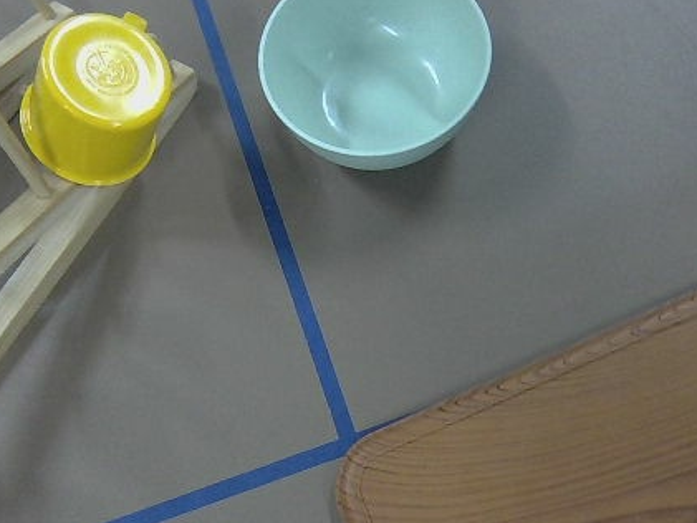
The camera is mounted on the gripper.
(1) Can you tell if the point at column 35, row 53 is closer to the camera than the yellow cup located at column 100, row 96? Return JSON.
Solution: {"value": false}
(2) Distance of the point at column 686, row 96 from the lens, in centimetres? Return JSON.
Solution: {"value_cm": 48.7}
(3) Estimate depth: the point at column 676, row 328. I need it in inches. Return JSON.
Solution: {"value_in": 16.6}
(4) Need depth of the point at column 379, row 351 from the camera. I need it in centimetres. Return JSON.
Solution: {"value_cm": 44.5}
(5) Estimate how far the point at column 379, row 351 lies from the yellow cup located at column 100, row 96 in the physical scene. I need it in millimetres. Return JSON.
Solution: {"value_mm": 202}
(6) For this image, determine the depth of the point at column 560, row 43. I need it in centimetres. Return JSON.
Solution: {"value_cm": 51.0}
